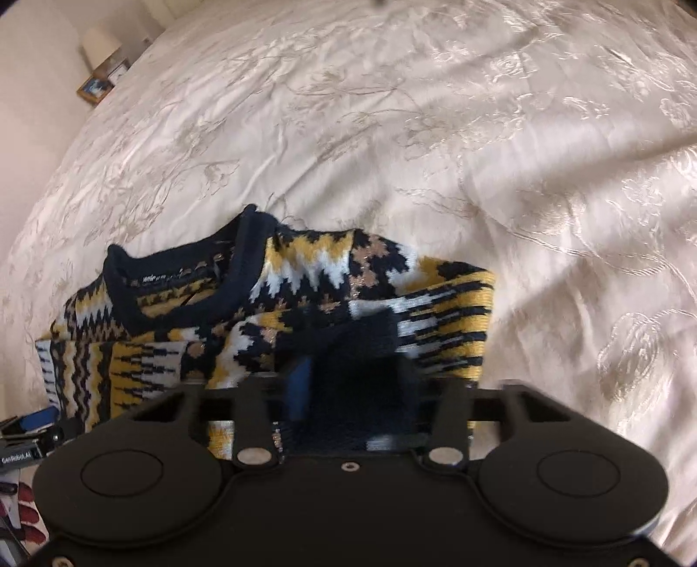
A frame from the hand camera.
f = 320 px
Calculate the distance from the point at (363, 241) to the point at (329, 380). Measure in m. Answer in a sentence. Going straight from the point at (363, 241) to the point at (329, 380) covers 0.08 meters.
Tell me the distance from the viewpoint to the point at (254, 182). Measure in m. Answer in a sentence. Along the camera's viewing axis, the point at (254, 182) is 0.24 meters out.
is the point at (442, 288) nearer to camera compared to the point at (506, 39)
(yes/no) Yes
